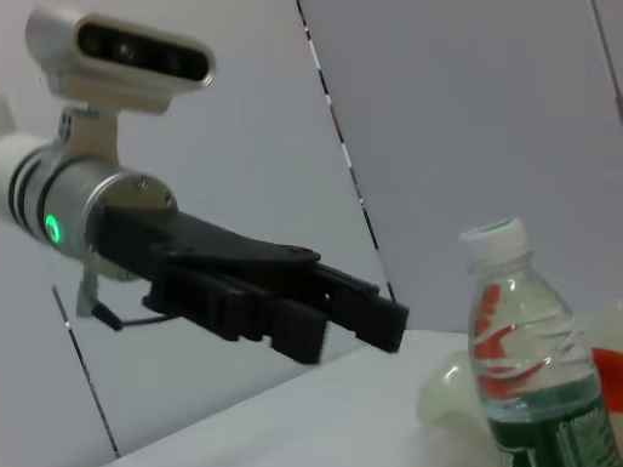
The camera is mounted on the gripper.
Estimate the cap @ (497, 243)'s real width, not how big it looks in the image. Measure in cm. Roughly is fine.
Best guess: 3 centimetres.

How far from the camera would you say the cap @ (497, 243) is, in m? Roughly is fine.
Depth: 0.36 metres.

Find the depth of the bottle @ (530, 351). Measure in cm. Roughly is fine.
Depth: 36 centimetres.

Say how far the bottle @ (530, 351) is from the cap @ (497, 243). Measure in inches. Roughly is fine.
2 inches or so.

